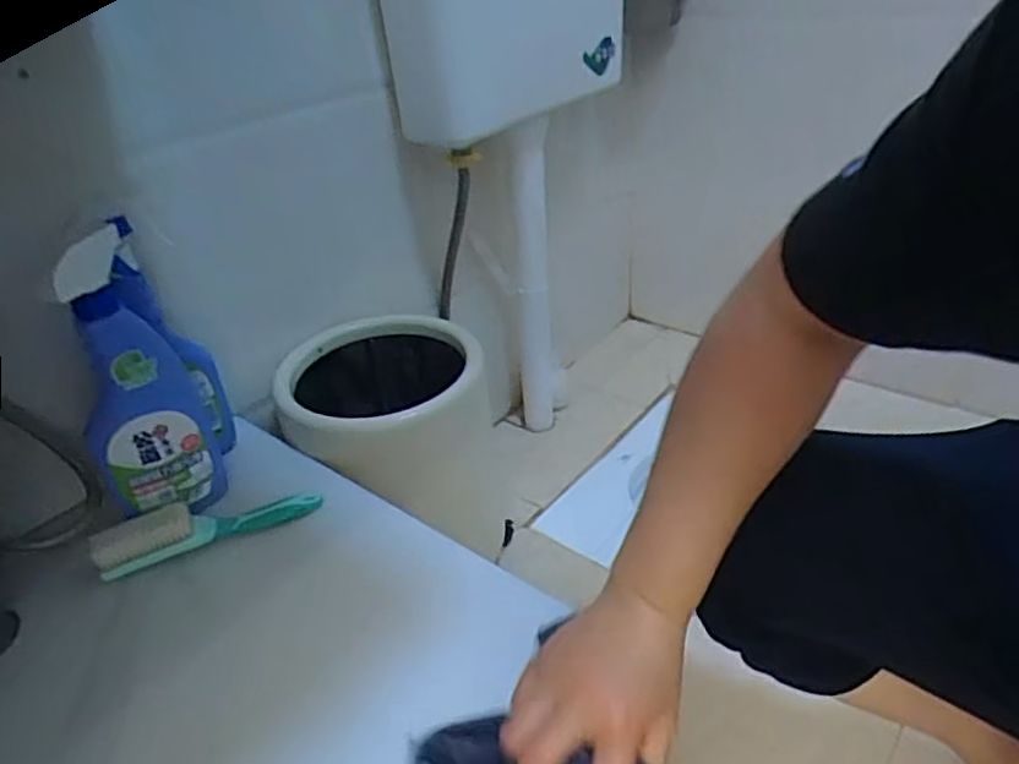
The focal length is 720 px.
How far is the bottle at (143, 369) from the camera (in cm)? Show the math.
Edge pixels: (107, 220), (170, 503)
Real span across the view ≈ 25.1 cm
Span in the image = √((170 − 107)² + (503 − 220)²) = 290 px
Depth = focal length × real span / span in the image = 720 × 25.1 / 290 = 62.3 cm
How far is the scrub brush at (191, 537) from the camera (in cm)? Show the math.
Edge pixels: (97, 568), (319, 495)
Real span across the view ≈ 20.9 cm
Span in the image = √((319 − 97)² + (568 − 495)²) = 234 px
Depth = focal length × real span / span in the image = 720 × 20.9 / 234 = 64.3 cm
